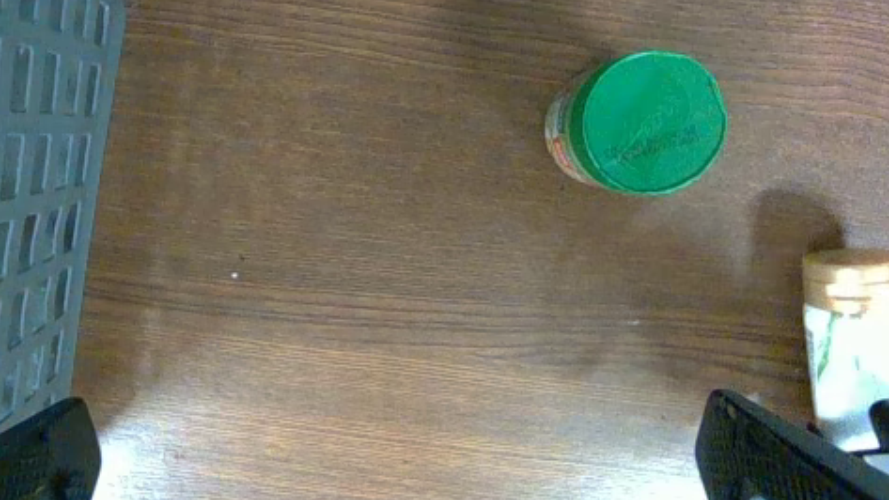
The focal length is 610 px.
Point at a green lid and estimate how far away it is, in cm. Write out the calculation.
Location: (649, 111)
Edges: (580, 159), (718, 90)
Size in pixels = sqrt((718 - 580)**2 + (159 - 90)**2) = 154 px
Actual size ~ 6.8 cm
Distance from the camera = focal length * actual size / size in pixels = 610 * 6.8 / 154 = 26.9 cm
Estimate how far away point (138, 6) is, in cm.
35.9
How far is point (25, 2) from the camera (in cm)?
24.6
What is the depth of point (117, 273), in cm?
37.5
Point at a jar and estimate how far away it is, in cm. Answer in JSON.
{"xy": [861, 314], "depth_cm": 32.4}
